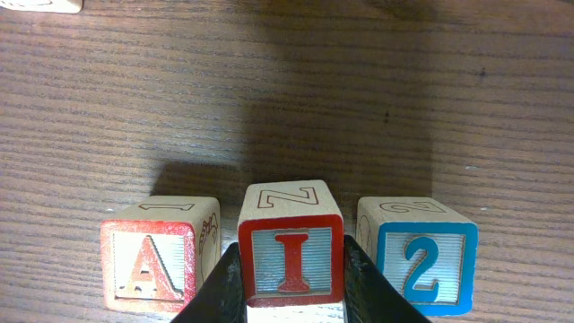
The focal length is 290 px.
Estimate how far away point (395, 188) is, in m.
0.114
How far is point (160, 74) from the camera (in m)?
0.112
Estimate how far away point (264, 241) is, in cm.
8.3
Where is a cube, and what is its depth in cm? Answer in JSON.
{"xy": [290, 227], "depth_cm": 8.3}
